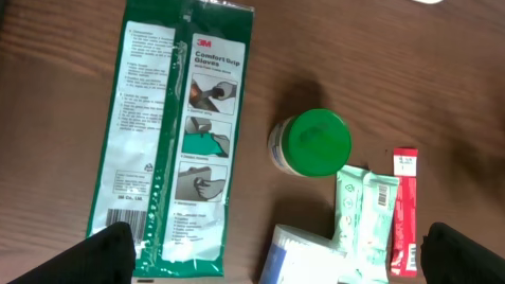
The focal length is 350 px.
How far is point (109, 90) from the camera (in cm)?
36.3
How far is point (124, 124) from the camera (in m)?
0.355
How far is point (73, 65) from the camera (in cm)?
35.7
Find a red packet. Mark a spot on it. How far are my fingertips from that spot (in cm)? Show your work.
Where the fingertips would meet: pixel (274, 240), depth ≈ 9.5 cm
Red packet: pixel (403, 262), depth ≈ 41.9 cm
Ahead = object depth − fingertip depth = 41.9 − 9.5 = 32.4 cm
Right of the fingertips ≈ 15.5 cm
Down from the fingertips ≈ 14.2 cm
Distance = √(ahead² + right² + down²) = √(32.4² + 15.5² + 14.2²) = 38.6 cm
